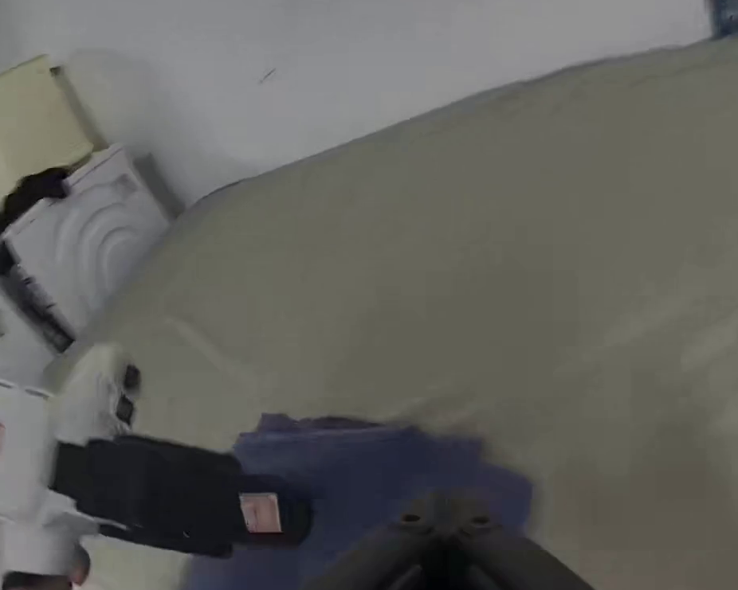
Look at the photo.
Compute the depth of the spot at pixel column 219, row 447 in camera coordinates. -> 0.42 m
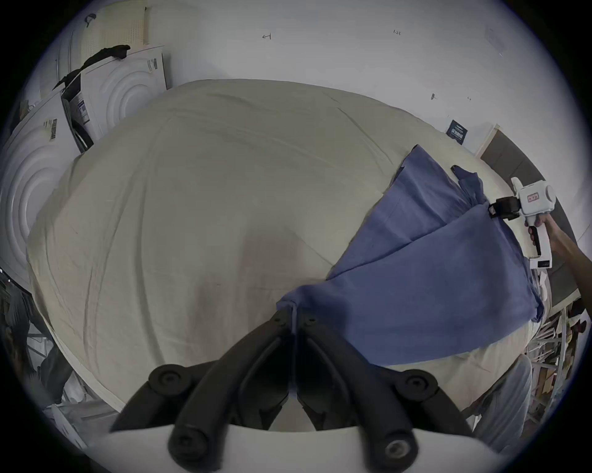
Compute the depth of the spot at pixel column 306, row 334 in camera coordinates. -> 0.08 m
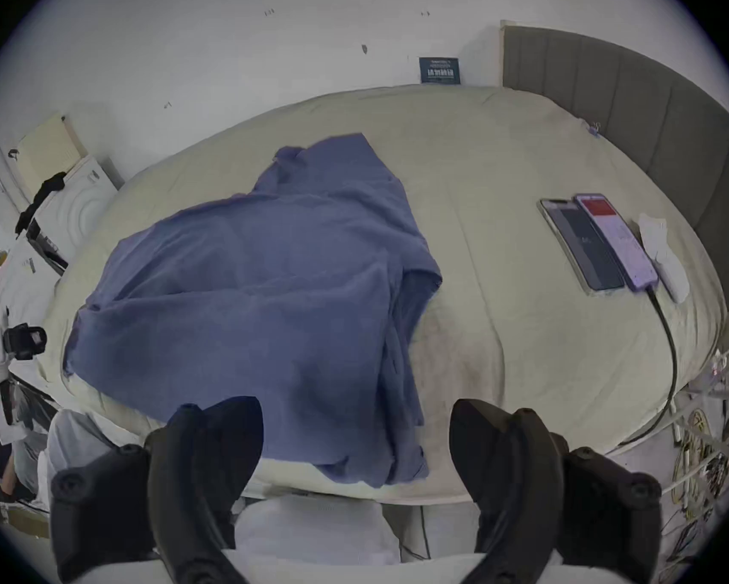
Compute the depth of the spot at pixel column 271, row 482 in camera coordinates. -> 0.14 m
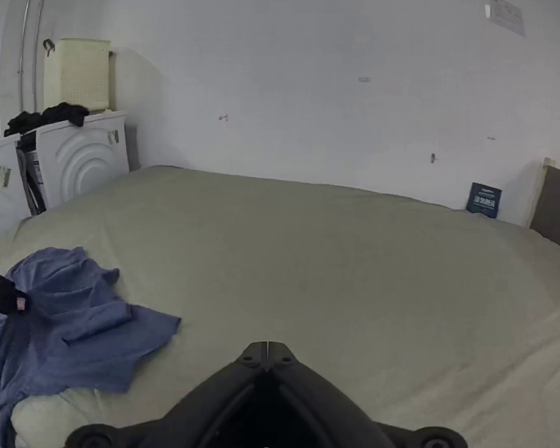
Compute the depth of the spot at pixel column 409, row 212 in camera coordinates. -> 0.79 m
